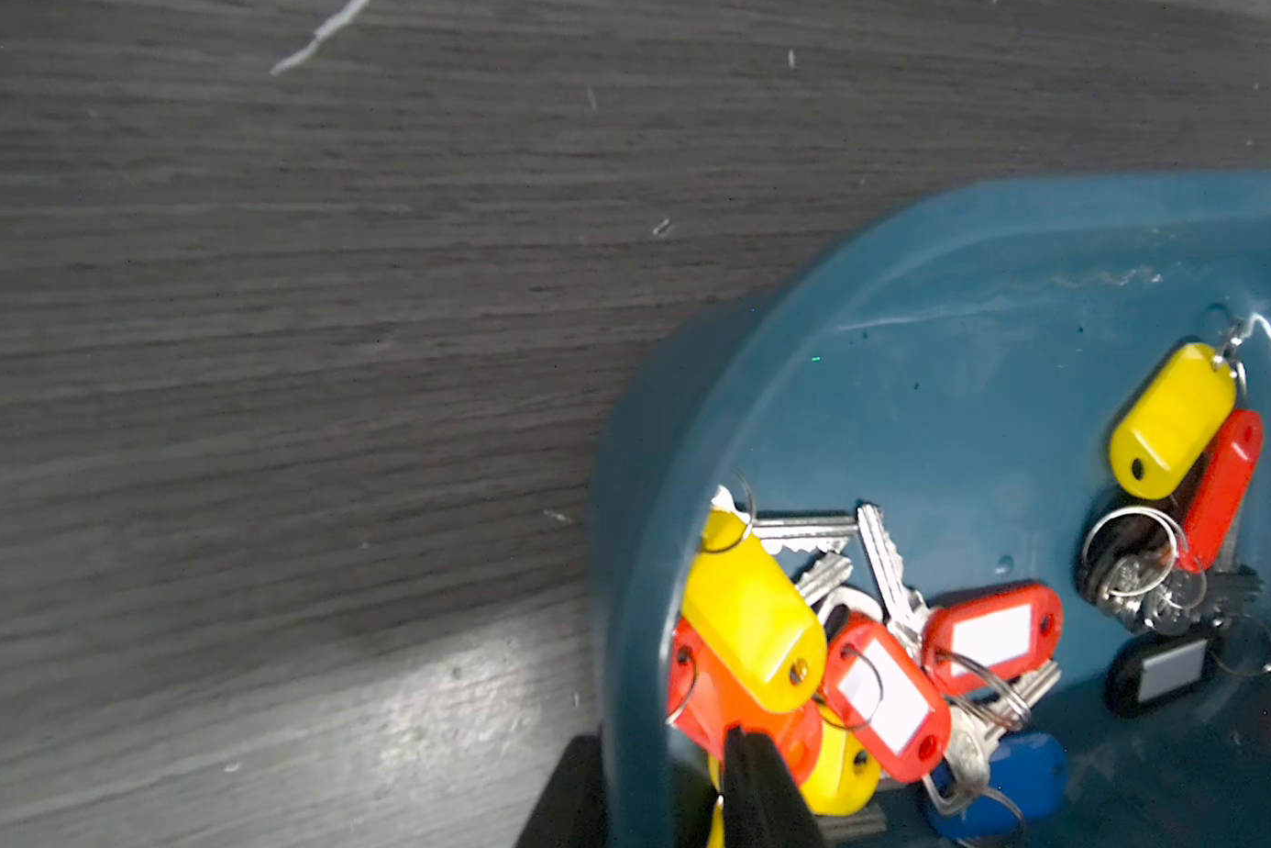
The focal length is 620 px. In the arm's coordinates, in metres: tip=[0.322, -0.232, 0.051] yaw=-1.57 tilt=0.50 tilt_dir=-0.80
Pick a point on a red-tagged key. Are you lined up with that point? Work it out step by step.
Red-tagged key: pixel (884, 698)
Spot straight below the gripper: (590, 669)
Error right in the image ≈ 0.059 m
Error up in the image ≈ -0.008 m
Image right, in the arm's axes = (cos(yaw), sin(yaw)) = (cos(-1.57), sin(-1.57)) = (0.001, -1.000)
Image up, in the arm's axes = (-sin(yaw), cos(yaw)) = (1.000, 0.001)
Move = error right · image right + error up · image up = 0.059 · (0.001, -1.000) + (-0.008) · (1.000, 0.001) = (-0.008, -0.059) m
Target = tip + move = (0.322, -0.232) + (-0.008, -0.059) = (0.314, -0.291) m
Length of the move = √((-0.008)² + (-0.059)²) = 0.060 m
Lined up (within 0.02 m)? 0.060 ≥ 0.02, so no
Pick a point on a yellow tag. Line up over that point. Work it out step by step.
Yellow tag: pixel (1166, 430)
Spot straight below the gripper: (590, 669)
Error right in the image ≈ 0.145 m
Error up in the image ≈ 0.042 m
Image right, in the arm's axes = (cos(yaw), sin(yaw)) = (cos(-1.57), sin(-1.57)) = (0.001, -1.000)
Image up, in the arm's axes = (-sin(yaw), cos(yaw)) = (1.000, 0.001)
Move = error right · image right + error up · image up = 0.145 · (0.001, -1.000) + 0.042 · (1.000, 0.001) = (0.042, -0.145) m
Target = tip + move = (0.322, -0.232) + (0.042, -0.145) = (0.364, -0.377) m
Length of the move = √(0.042² + (-0.145)²) = 0.151 m
Lined up already (within 0.02 m)? 0.151 ≥ 0.02, so no
